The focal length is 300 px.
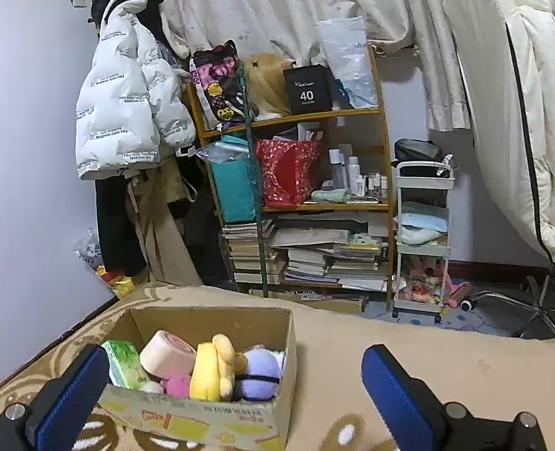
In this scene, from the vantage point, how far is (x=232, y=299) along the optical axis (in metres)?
0.631

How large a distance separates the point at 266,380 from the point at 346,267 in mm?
902

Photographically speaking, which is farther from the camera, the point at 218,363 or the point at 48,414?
the point at 218,363

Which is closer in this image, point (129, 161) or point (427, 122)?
point (129, 161)

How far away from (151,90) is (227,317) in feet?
3.001

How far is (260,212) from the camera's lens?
109.6 centimetres

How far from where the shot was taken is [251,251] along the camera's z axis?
120.9 centimetres

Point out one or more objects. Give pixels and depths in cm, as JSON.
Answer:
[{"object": "purple plush", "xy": [260, 373], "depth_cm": 30.3}]

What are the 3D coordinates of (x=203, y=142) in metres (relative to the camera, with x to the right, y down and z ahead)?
(-0.280, -0.329, 1.127)

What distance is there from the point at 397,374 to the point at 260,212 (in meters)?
1.020

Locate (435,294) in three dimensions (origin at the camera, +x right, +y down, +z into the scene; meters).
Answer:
(0.618, 0.244, 1.034)

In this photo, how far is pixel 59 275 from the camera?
1.094m

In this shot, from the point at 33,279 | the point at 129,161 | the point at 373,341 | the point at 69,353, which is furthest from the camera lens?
the point at 33,279

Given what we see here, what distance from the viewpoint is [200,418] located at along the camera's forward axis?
0.257 metres

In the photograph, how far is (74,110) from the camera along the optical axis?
3.736 ft

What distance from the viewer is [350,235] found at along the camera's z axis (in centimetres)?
114.1

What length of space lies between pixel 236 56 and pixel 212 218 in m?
0.709

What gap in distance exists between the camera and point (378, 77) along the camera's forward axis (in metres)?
0.842
